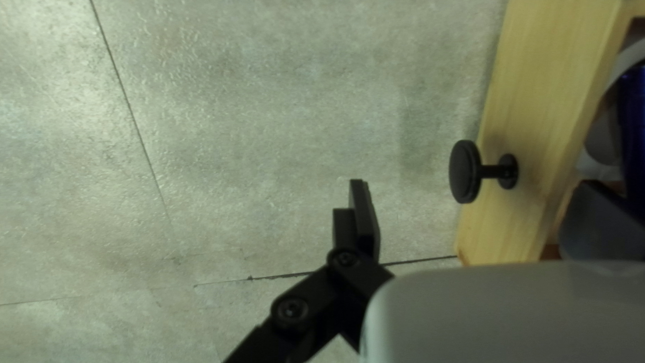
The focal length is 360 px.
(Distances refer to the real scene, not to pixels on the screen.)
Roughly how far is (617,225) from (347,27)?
13.8 centimetres

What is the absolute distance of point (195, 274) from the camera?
24.4 cm

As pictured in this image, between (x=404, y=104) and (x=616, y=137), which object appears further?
(x=404, y=104)

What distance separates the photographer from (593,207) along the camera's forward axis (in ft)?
0.452

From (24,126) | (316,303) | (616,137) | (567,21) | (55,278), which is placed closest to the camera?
(316,303)

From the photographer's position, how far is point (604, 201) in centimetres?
13.1

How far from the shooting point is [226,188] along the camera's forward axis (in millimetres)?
214

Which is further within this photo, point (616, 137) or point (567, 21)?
point (616, 137)

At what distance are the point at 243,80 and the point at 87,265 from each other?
0.164 metres

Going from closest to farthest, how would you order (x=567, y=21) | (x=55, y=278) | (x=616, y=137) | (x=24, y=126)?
(x=567, y=21), (x=616, y=137), (x=24, y=126), (x=55, y=278)

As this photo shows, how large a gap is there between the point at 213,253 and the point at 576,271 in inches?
8.05

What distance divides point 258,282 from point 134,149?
11.9cm

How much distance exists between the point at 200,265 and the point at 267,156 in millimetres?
94

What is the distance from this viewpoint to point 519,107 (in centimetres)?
15.7

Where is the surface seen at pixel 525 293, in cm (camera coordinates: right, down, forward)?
(4.2, 2.3, 7.4)

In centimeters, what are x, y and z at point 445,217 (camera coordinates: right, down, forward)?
(8.0, 2.3, 23.5)

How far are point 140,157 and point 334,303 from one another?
15.4cm

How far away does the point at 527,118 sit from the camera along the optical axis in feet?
0.493

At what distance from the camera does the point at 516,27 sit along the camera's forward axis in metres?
0.160

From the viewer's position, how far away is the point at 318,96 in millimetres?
191

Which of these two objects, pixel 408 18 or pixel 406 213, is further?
pixel 406 213

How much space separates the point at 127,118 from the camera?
19.0 centimetres

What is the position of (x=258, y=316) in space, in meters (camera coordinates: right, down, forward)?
(-0.048, 0.100, 0.268)
